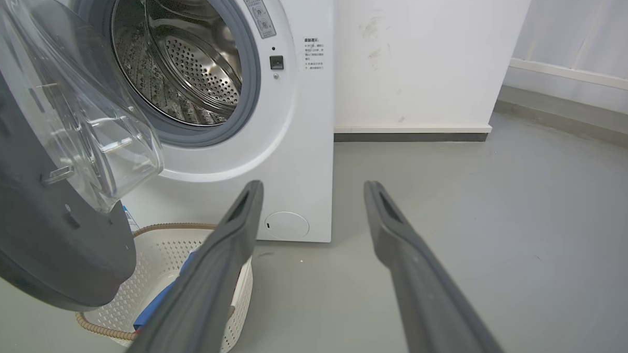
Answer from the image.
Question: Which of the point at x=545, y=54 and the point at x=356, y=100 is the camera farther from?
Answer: the point at x=545, y=54

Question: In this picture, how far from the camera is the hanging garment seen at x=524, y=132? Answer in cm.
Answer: no hanging garment visible

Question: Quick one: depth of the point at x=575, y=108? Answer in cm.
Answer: 129.3cm

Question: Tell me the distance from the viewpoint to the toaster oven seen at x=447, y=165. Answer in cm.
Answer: not in view

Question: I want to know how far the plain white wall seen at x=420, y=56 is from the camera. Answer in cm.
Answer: 93.2cm

